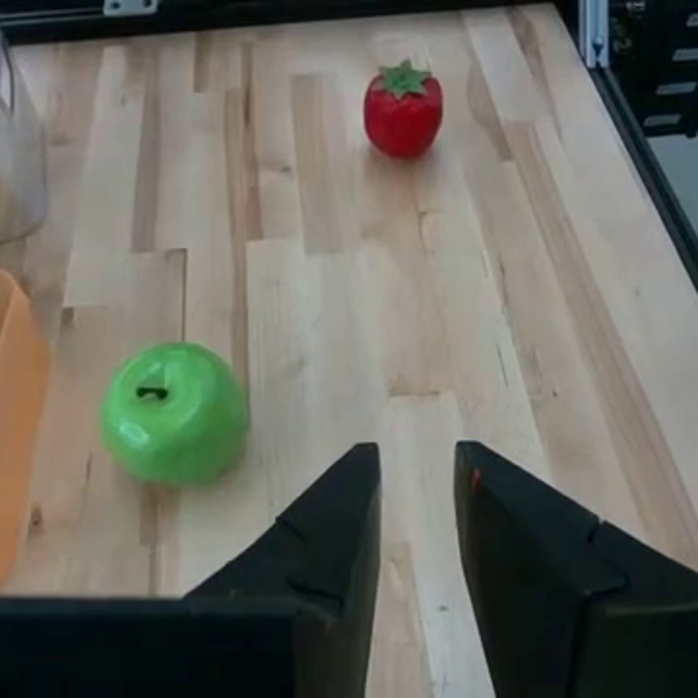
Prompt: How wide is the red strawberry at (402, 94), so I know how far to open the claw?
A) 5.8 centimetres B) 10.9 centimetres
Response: A

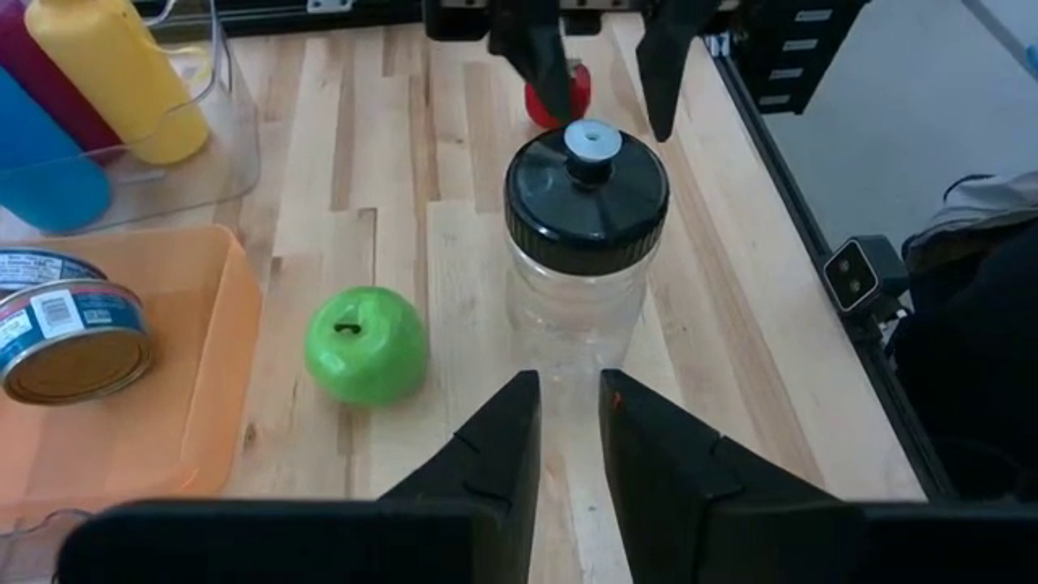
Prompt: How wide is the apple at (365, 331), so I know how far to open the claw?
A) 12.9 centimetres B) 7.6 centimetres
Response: B

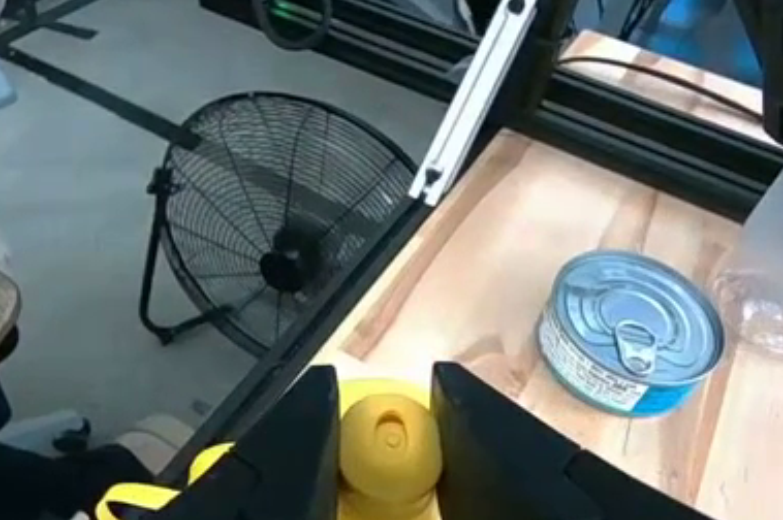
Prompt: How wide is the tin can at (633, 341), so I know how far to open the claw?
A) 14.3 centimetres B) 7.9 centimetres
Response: B

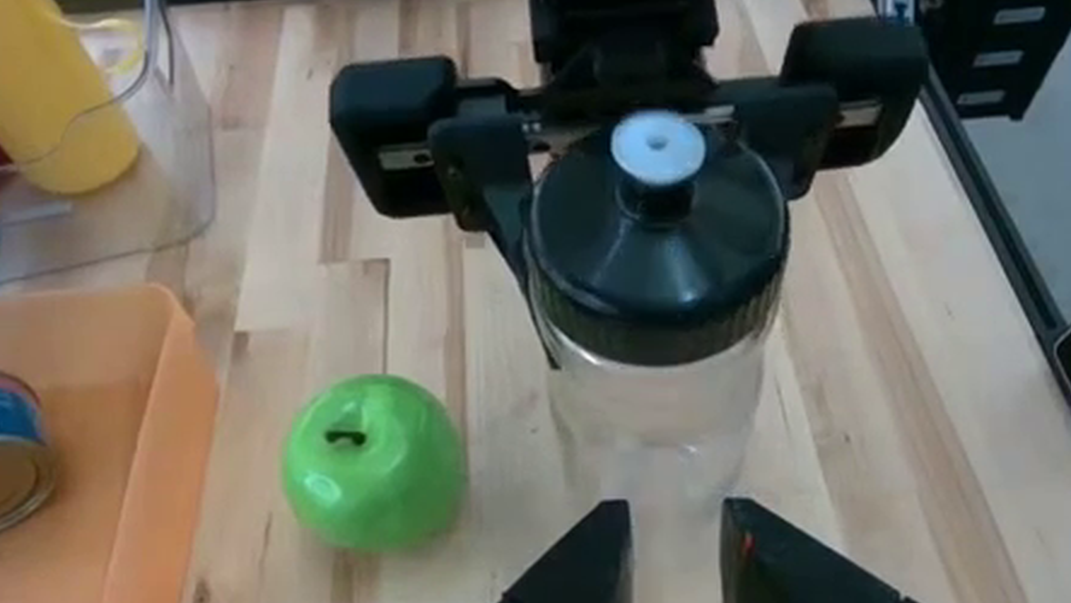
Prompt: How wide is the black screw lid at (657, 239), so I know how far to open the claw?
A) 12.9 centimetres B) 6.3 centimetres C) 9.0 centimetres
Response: B

